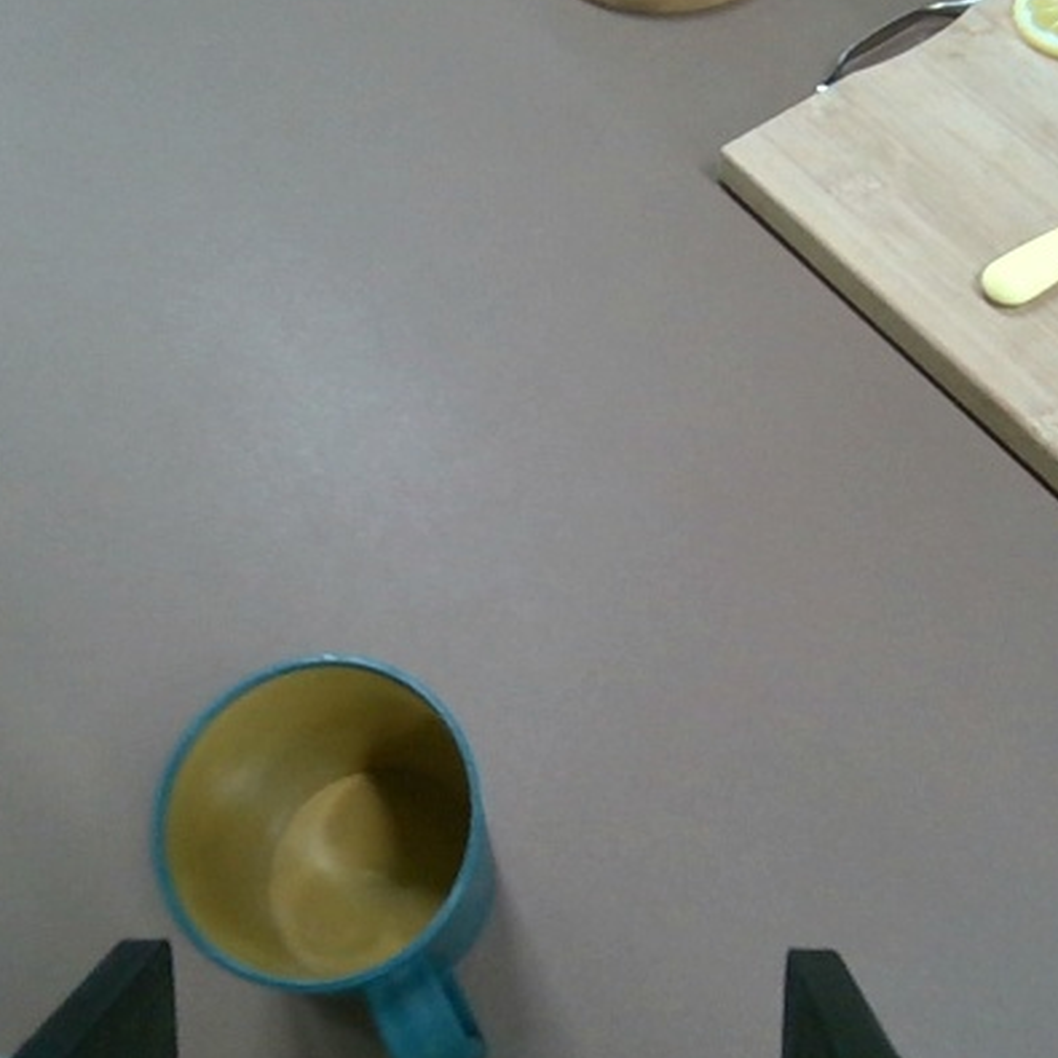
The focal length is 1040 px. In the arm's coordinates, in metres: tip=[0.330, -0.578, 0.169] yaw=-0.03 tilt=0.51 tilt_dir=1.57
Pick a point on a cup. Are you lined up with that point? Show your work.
Cup: at (320, 847)
Where the gripper would land: (527, 1037)
Offset right in the image ≈ -0.069 m
Offset up in the image ≈ 0.060 m
Image right, in the arm's axes = (cos(yaw), sin(yaw)) = (cos(-0.03), sin(-0.03)) = (1.000, -0.030)
Image up, in the arm's axes = (-sin(yaw), cos(yaw)) = (0.030, 1.000)
Move = offset right * image right + offset up * image up = -0.069 * (1.000, -0.030) + 0.060 * (0.030, 1.000) = (-0.067, 0.062) m
Goal = tip + move = (0.330, -0.578) + (-0.067, 0.062) = (0.263, -0.516) m
Length of the move = sqrt((-0.067)^2 + 0.062^2) = 0.091 m
Lined up (within 0.02 m)? 0.091 >= 0.02, so no
